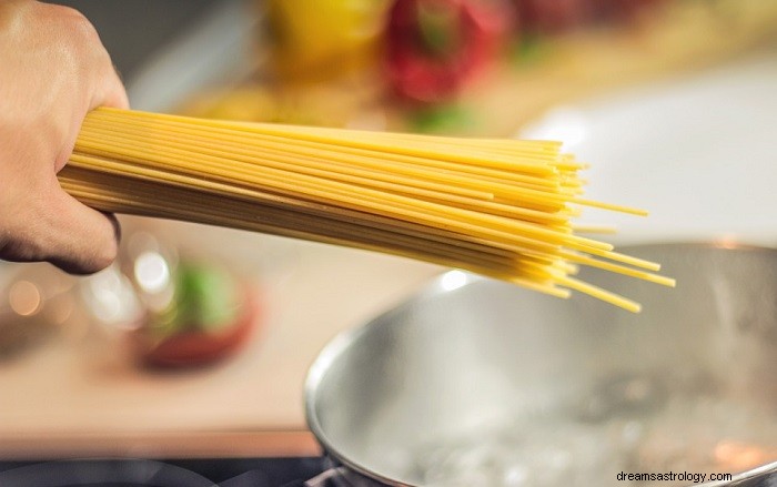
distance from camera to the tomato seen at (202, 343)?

76.5 centimetres, roughly.

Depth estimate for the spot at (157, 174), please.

Roughly 50.4 centimetres from the viewpoint.

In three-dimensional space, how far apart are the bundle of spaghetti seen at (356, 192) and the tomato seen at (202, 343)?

28.8 centimetres or so.

